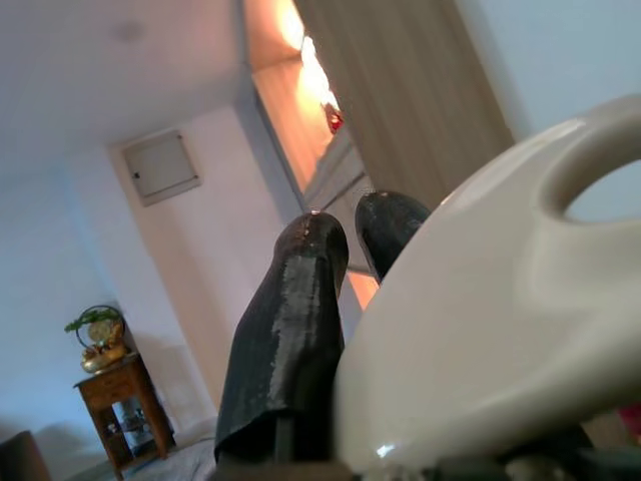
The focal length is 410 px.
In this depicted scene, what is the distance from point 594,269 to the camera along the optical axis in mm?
64

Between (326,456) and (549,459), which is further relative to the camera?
(326,456)

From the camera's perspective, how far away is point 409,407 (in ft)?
0.256

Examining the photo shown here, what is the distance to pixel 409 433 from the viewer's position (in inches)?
2.99

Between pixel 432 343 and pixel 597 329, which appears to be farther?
pixel 432 343

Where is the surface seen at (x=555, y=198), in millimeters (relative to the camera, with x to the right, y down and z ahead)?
(48, -7, 83)

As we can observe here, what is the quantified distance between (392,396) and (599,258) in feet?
0.151

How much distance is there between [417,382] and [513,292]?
2.5 cm

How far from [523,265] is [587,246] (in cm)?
1.1

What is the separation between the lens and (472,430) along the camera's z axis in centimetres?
6.8

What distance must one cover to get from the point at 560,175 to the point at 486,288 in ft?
0.103

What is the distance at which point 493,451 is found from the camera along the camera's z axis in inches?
2.64

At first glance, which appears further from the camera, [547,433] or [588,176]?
[588,176]

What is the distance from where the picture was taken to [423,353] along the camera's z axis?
0.081 metres

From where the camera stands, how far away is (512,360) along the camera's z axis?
0.216 ft

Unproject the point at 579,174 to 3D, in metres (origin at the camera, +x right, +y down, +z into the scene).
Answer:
(0.059, -0.013, 0.092)

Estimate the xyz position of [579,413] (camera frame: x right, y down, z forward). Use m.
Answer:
(0.041, 0.028, 0.063)

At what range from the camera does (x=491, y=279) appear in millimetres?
77

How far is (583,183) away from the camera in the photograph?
96mm

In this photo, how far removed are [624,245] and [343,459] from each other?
67 mm
